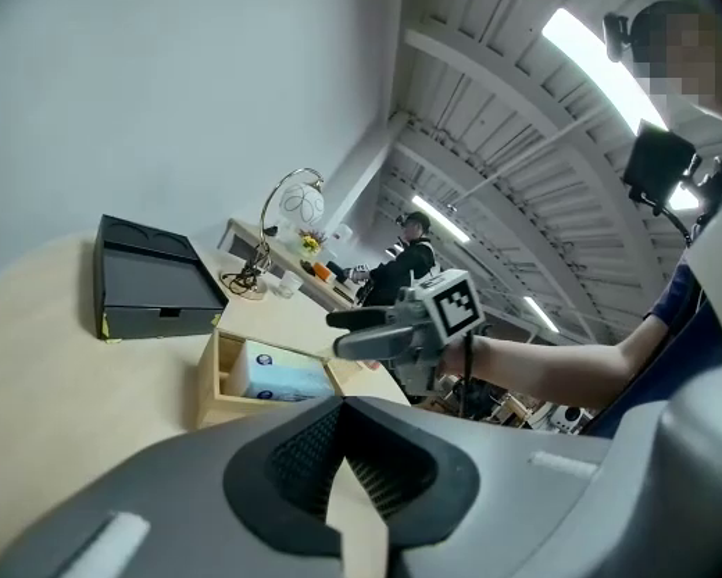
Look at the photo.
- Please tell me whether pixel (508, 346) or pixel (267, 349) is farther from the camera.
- Pixel (508, 346)
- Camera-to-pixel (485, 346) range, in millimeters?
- 283 millimeters
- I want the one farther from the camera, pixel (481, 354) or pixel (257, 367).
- Pixel (481, 354)
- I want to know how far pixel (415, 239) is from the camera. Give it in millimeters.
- 1614 millimeters
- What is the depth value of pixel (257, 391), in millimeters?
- 189 millimeters
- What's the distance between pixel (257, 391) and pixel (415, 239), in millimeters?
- 1600 millimeters
